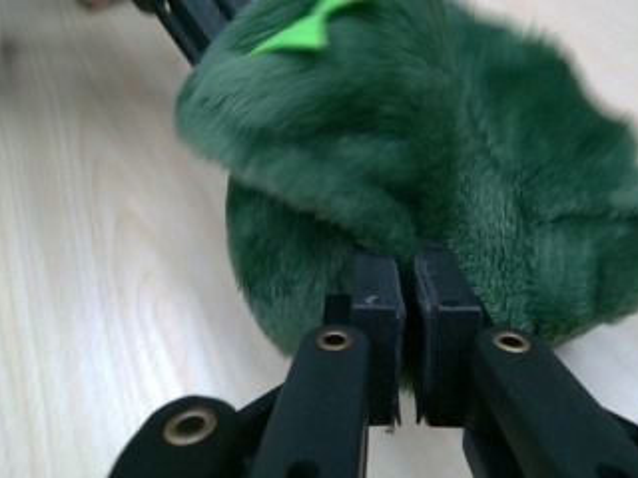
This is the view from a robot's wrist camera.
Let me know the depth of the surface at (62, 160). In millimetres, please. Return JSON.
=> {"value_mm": 233}
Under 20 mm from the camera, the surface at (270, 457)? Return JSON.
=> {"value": false}
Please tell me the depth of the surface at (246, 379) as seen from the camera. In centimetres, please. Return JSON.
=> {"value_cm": 15.3}
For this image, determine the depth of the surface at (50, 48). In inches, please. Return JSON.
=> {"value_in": 11.7}
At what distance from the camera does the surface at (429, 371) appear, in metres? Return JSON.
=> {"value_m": 0.073}
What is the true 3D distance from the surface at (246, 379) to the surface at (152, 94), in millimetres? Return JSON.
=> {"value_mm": 177}
